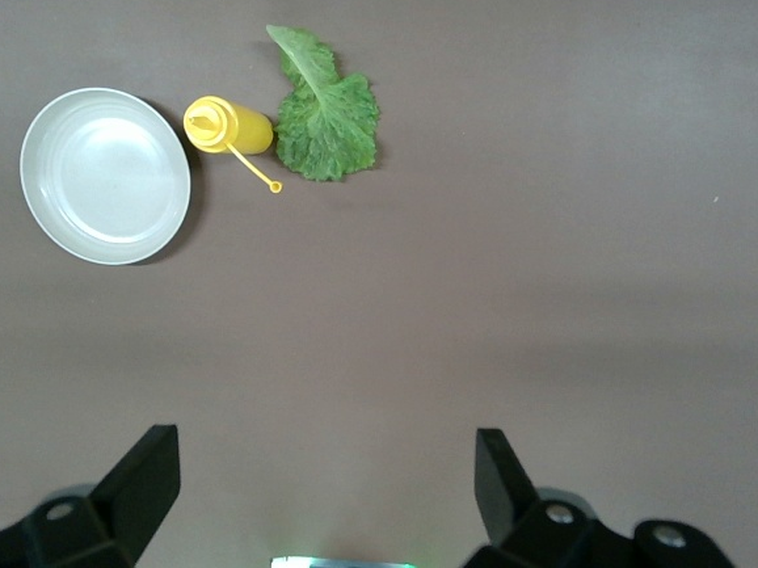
Only counting the approach direction, the yellow squeeze bottle is forward of the fingertip plane by 28.3 centimetres.
The leaf sits 43.6 centimetres from the gripper's fingertips.
You point straight at the yellow squeeze bottle after moving 10.8 centimetres left and 13.8 centimetres up.
